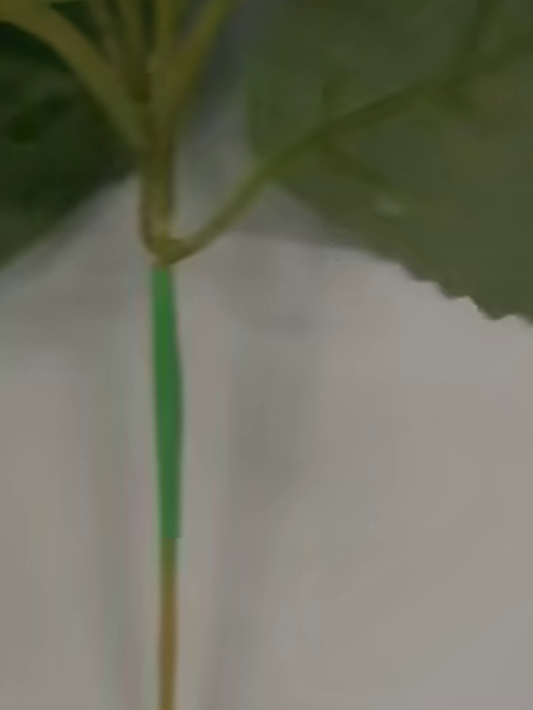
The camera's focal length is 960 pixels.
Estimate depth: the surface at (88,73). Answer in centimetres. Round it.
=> That's 15 centimetres.
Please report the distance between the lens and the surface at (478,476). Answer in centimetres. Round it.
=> Somewhere near 15 centimetres.
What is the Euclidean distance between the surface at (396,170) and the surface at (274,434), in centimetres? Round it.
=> Roughly 5 centimetres in a straight line.
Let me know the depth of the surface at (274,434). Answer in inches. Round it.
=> Depth: 6 inches.
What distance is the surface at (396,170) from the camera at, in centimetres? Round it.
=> I'd say 15 centimetres.
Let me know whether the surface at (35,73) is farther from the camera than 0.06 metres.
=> yep
